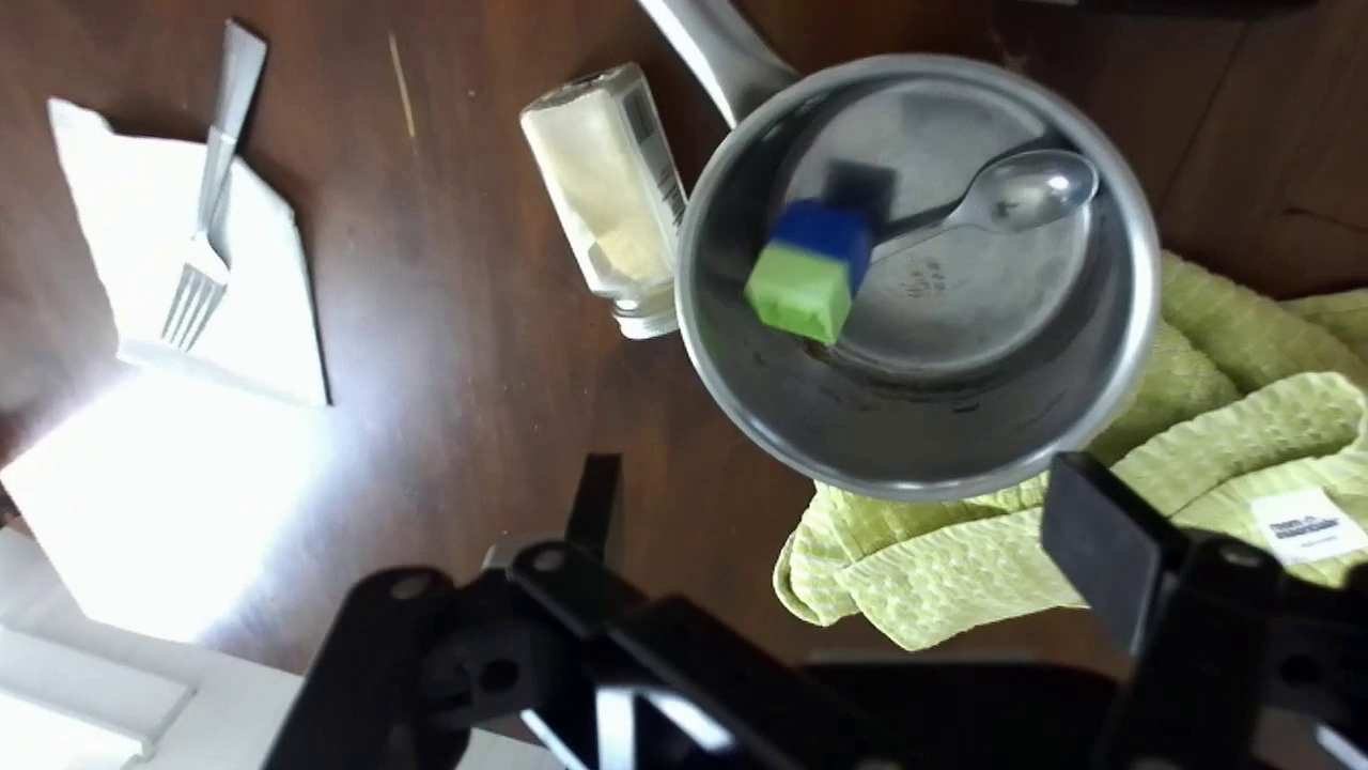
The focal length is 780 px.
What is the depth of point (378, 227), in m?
0.399
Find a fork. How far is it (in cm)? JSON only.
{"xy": [207, 213], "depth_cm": 41.2}
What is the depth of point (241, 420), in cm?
52.1
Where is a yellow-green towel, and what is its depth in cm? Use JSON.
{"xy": [961, 567], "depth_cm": 37.3}
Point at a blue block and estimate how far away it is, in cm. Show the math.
Position in the image: (824, 234)
Opposite edges: (785, 330), (835, 206)
Size in pixels = sqrt((835 - 785)^2 + (330 - 206)^2) = 134 px
Physical size: about 5.0 cm
Distance from the camera = focal length * physical size / size in pixels = 780 * 5.0 / 134 = 29.1 cm
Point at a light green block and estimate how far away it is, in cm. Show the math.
Position in the image: (801, 291)
Opposite edges: (784, 330), (839, 199)
Size in pixels = sqrt((839 - 784)^2 + (330 - 199)^2) = 142 px
Physical size: about 5.5 cm
Distance from the camera = focal length * physical size / size in pixels = 780 * 5.5 / 142 = 30.2 cm
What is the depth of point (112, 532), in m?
0.653
